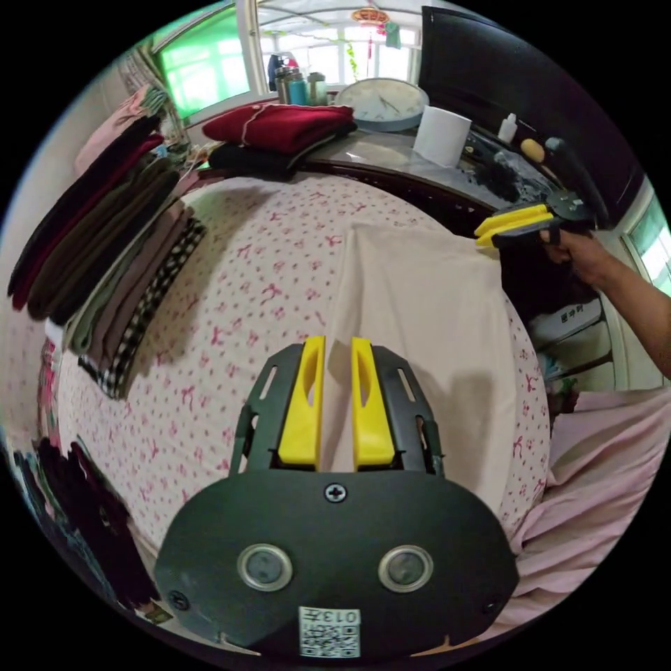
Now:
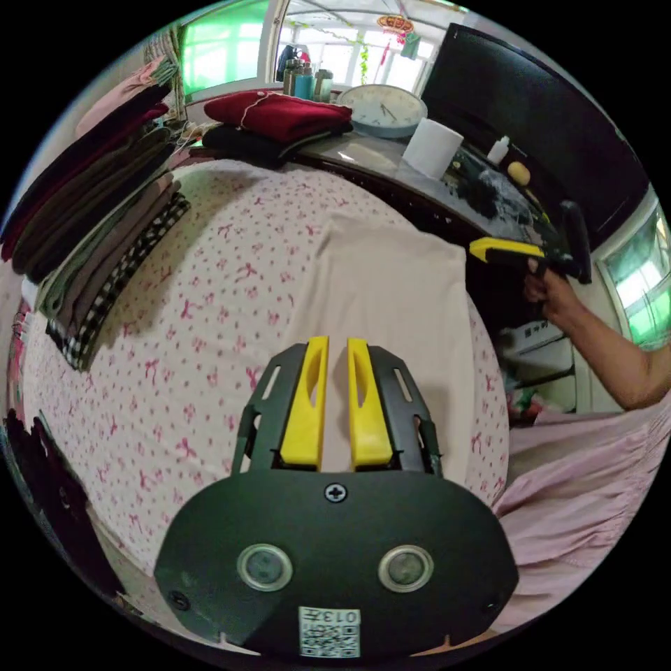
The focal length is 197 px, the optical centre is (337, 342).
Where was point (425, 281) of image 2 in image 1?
[456, 280]
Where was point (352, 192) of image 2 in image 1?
[368, 194]
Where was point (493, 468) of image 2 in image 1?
[533, 471]
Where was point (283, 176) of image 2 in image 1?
[295, 187]
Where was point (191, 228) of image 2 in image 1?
[211, 253]
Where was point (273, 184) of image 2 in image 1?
[286, 197]
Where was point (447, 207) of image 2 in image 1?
[468, 196]
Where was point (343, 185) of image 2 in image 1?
[358, 188]
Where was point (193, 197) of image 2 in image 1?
[208, 220]
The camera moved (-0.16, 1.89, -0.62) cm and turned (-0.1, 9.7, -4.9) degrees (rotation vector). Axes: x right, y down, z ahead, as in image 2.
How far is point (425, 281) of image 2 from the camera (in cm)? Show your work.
In image 1: (456, 280)
Lens distortion: too large to triangulate
Estimated depth ≈ 29.6 cm
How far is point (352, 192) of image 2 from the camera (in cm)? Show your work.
In image 1: (368, 194)
Lens distortion: too large to triangulate
Estimated depth ≈ 35.0 cm
